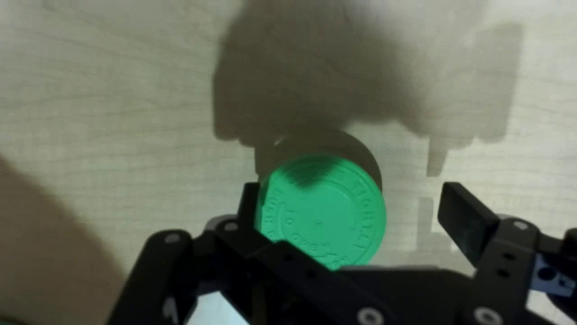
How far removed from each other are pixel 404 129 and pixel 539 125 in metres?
0.074

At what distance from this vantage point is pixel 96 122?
0.178m

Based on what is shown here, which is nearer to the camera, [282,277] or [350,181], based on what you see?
[282,277]

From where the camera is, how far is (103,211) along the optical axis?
187mm

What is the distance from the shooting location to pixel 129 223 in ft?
0.619

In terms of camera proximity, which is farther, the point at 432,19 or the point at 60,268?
the point at 60,268

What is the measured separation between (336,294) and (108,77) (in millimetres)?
163

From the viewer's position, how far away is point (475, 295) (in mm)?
76

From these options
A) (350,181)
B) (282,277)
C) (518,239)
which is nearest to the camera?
(282,277)

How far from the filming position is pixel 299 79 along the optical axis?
176 millimetres

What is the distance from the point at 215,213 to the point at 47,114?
0.104 meters

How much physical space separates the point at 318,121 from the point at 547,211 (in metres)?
0.143

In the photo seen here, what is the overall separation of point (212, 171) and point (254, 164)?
2.4 cm

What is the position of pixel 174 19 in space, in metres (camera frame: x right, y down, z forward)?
(-0.060, -0.074, 0.170)

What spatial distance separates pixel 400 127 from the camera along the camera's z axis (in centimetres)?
18.1

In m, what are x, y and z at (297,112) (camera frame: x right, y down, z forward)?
(0.004, -0.028, 0.179)

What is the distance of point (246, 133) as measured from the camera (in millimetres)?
180

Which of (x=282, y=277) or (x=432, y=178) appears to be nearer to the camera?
(x=282, y=277)

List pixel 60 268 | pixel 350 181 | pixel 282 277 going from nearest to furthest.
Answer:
pixel 282 277 → pixel 350 181 → pixel 60 268

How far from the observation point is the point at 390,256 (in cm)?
19.5

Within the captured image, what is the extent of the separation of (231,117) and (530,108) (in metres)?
0.162

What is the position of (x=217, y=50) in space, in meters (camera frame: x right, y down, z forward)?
(-0.038, -0.059, 0.173)

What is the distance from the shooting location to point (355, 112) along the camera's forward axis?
17.9 centimetres
